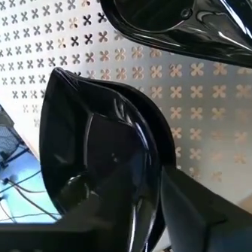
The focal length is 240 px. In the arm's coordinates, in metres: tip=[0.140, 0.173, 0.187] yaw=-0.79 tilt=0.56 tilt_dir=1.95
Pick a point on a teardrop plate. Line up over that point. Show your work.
Teardrop plate: at (186, 19)
Going straight down, the gripper lands at: (176, 159)
Gap right in the image ≈ 0.009 m
Gap up in the image ≈ 0.070 m
Image right, in the arm's axes = (cos(yaw), sin(yaw)) = (cos(-0.79), sin(-0.79)) = (0.704, -0.710)
Image up, in the arm's axes = (-sin(yaw), cos(yaw)) = (0.710, 0.704)
Move = gap right * image right + gap up * image up = 0.009 * (0.704, -0.710) + 0.070 * (0.710, 0.704) = (0.056, 0.043) m
New position = tip + move = (0.140, 0.173) + (0.056, 0.043) = (0.196, 0.216) m
Distance to move = sqrt(0.056^2 + 0.043^2) = 0.071 m
Lined up before moving (within 0.02 m)? 0.071 >= 0.02, so no
